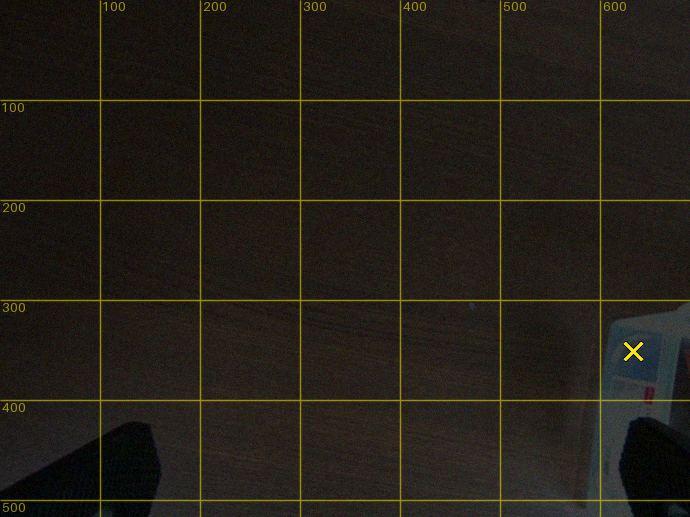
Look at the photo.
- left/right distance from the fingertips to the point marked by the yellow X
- right by 20.1cm
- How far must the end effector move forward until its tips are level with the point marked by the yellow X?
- 27.0cm
